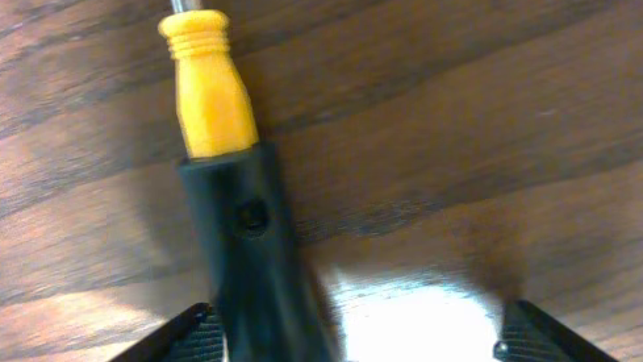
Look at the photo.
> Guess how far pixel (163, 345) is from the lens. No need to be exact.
I'd say 3 inches.
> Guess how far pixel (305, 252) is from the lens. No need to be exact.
I'd say 4 inches.
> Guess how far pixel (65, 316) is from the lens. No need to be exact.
I'd say 4 inches.
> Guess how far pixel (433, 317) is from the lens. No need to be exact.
I'd say 4 inches.
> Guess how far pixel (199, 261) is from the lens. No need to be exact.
I'd say 4 inches.
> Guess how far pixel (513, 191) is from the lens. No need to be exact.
I'd say 3 inches.
